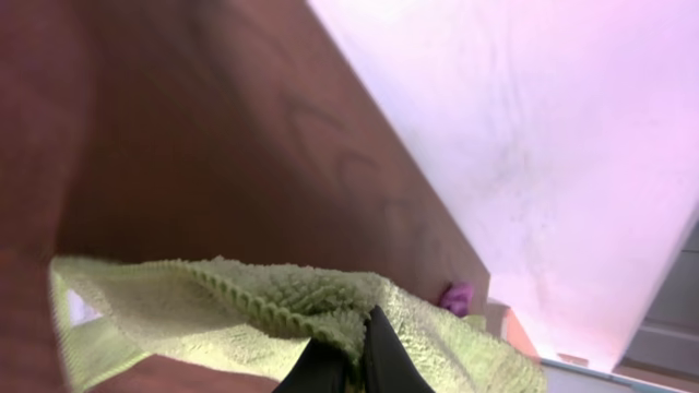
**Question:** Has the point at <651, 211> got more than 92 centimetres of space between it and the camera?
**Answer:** No.

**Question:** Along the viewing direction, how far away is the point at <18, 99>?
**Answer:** 17 centimetres.

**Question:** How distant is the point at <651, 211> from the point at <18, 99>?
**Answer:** 77 centimetres.

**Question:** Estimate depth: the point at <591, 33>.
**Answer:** 34 centimetres.

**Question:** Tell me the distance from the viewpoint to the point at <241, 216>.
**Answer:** 28 centimetres.

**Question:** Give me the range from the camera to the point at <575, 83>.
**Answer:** 39 centimetres.

